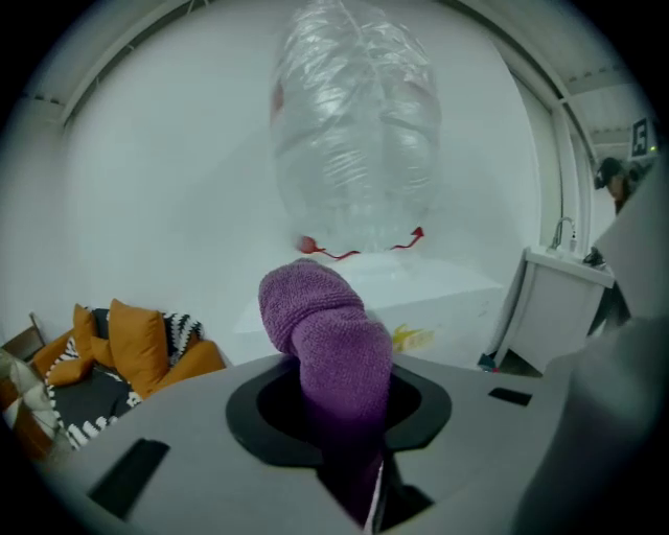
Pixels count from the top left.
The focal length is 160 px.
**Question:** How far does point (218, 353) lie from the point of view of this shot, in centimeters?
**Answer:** It's about 51.6 centimeters away.

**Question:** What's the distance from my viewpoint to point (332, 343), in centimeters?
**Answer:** Roughly 6.1 centimeters from the viewpoint.

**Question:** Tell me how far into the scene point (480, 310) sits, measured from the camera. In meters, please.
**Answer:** The camera is 0.140 meters from point (480, 310).

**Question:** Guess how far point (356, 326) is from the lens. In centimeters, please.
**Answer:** About 6.3 centimeters from the camera.

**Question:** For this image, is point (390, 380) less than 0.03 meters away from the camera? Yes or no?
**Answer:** No.

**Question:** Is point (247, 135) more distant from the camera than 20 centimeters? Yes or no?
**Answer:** Yes.

